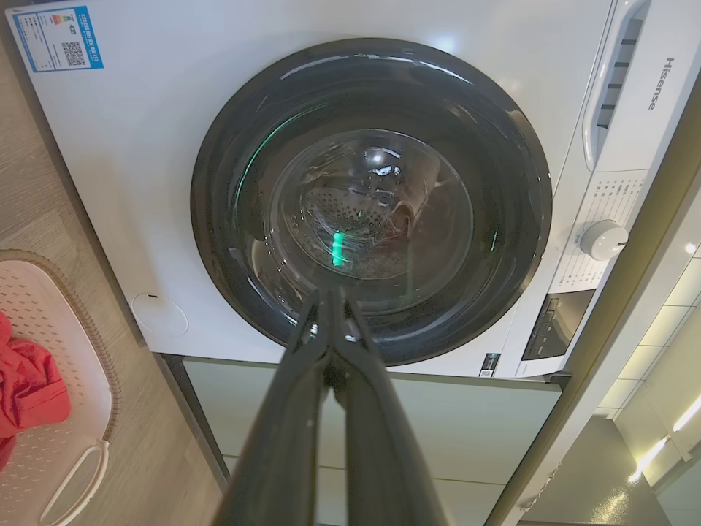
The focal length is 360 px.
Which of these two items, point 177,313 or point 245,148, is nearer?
point 245,148

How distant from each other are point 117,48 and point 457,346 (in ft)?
2.039

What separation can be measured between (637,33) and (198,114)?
1.611 ft

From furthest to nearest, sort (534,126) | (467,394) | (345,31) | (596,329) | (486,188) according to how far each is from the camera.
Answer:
(467,394) > (596,329) > (486,188) > (534,126) > (345,31)

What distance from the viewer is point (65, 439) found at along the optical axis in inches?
17.25

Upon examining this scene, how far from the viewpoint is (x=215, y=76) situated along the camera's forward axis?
41.0 centimetres

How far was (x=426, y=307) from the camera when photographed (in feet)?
1.894

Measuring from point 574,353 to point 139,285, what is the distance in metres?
0.778

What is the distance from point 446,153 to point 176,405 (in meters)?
0.886

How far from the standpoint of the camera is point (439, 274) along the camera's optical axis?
0.557 meters

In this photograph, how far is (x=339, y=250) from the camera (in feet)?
1.846

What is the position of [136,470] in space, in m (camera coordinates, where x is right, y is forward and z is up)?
(-0.461, 0.753, -0.448)

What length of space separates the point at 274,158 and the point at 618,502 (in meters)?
1.422

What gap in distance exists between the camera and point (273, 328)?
0.577 m

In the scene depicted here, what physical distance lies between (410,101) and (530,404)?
62.9 centimetres

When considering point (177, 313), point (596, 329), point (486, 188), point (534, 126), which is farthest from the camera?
point (177, 313)

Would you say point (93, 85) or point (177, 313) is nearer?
point (93, 85)

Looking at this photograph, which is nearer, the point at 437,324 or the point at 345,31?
the point at 345,31

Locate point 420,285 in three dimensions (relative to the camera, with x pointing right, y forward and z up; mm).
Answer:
(110, 574, -35)

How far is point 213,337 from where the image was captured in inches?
26.89

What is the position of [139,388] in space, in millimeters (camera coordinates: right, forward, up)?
(-452, 755, -269)

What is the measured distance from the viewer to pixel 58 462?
418 millimetres

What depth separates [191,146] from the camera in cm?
46.3
